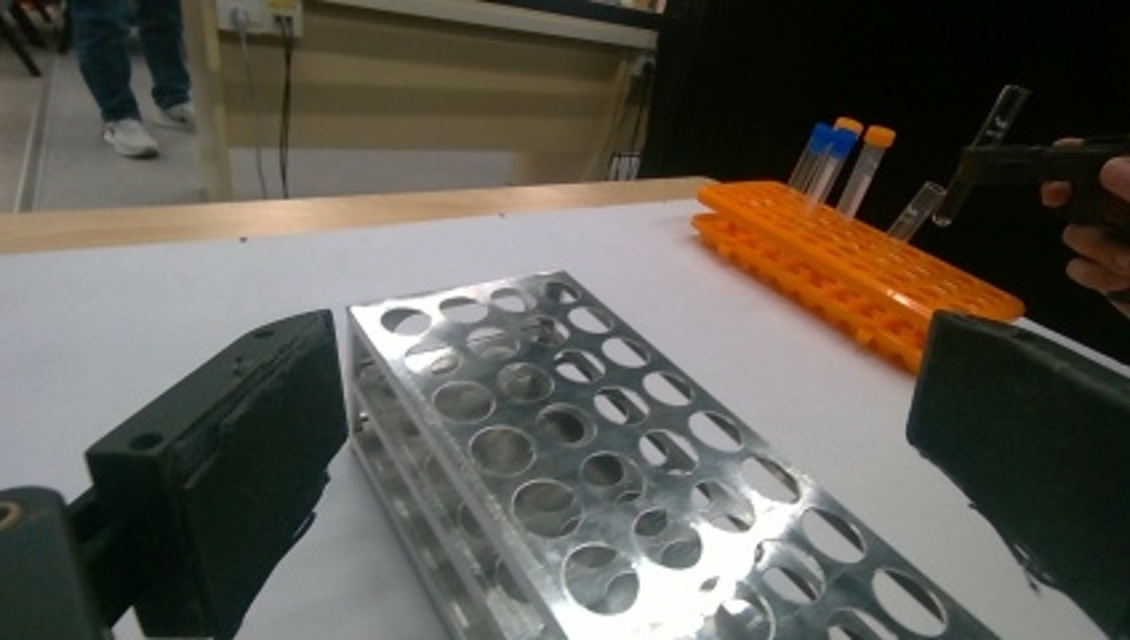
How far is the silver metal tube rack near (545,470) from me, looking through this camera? About 165 mm
